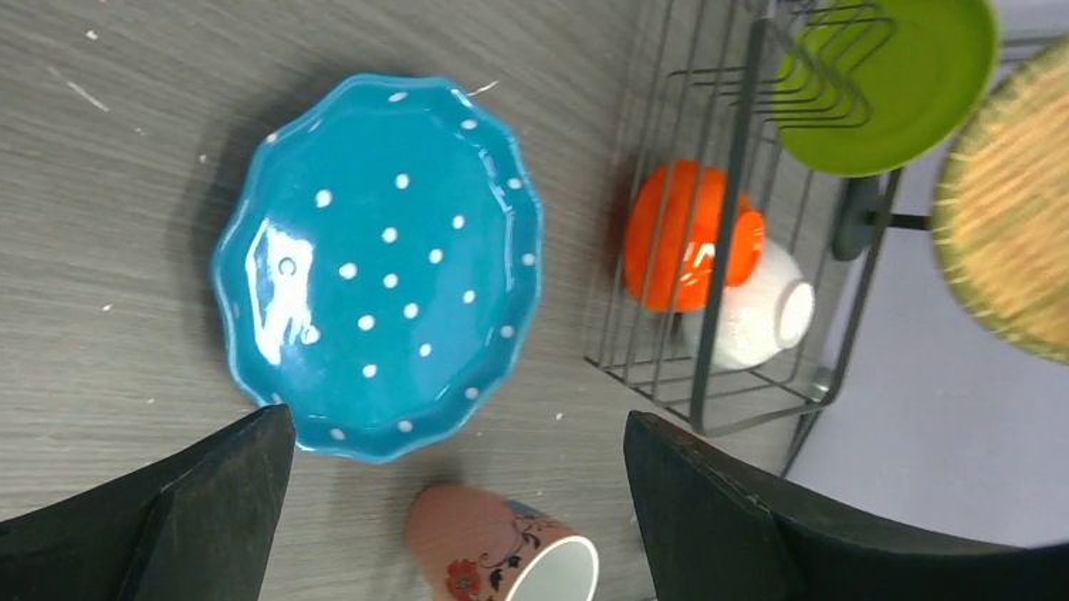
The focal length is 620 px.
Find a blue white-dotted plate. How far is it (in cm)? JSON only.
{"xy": [376, 262], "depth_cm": 31.5}
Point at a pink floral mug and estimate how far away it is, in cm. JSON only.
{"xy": [510, 567], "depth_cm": 31.2}
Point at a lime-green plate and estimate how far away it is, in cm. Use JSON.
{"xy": [920, 78], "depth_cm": 45.0}
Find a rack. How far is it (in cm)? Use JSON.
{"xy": [716, 98], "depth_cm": 49.1}
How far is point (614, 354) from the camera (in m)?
0.488
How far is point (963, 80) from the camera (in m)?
0.431
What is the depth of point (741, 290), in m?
0.467
